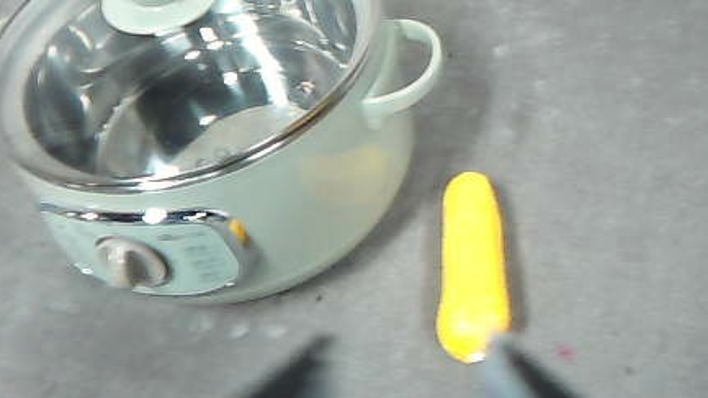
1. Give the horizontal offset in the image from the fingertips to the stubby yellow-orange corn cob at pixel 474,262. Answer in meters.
Right 0.033 m
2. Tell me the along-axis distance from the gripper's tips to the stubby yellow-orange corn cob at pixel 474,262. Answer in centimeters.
27.9 cm
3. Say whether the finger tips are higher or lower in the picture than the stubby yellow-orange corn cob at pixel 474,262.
Lower
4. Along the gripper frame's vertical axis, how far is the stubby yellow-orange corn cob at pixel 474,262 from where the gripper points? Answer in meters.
Down 0.116 m
